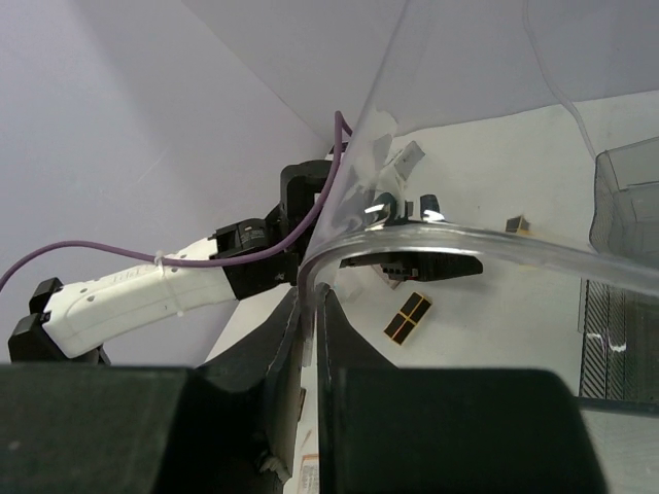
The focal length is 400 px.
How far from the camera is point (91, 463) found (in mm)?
30

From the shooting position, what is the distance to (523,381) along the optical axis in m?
0.033

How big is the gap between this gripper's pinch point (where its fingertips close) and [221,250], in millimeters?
281

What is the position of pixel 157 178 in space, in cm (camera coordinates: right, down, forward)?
(-36.0, -15.5, 83.7)

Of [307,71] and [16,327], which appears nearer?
[16,327]

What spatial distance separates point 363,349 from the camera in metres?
0.090

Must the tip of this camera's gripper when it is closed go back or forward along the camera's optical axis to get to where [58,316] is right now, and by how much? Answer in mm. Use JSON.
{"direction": "forward", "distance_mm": 233}

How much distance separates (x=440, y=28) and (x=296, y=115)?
494 mm

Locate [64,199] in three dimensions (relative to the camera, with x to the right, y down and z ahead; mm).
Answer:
(-495, -100, 744)

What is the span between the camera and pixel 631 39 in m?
0.469

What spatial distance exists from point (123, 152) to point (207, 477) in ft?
2.867

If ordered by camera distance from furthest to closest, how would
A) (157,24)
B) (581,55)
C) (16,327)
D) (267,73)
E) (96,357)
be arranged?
(267,73) → (157,24) → (581,55) → (96,357) → (16,327)

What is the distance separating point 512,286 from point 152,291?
409 millimetres

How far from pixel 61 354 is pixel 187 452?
436 mm

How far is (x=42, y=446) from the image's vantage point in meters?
0.030

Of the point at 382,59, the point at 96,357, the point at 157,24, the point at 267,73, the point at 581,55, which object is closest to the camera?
the point at 96,357

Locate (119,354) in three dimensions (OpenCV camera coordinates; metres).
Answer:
(-0.438, 0.212, 0.835)

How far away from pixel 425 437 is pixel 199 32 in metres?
0.996

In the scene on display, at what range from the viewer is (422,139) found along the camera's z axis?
779 millimetres

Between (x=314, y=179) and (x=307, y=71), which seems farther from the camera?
(x=307, y=71)

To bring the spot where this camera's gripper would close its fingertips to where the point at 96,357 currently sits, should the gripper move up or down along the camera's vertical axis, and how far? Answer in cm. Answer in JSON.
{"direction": "down", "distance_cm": 9.5}

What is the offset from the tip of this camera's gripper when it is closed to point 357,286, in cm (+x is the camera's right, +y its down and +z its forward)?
(5.4, 4.1, 53.8)

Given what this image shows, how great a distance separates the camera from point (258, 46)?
33.09 inches

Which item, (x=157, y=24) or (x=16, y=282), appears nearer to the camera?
(x=16, y=282)

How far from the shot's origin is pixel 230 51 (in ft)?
2.939

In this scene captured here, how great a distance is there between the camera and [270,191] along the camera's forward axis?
99.1 centimetres

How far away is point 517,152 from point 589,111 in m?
0.103
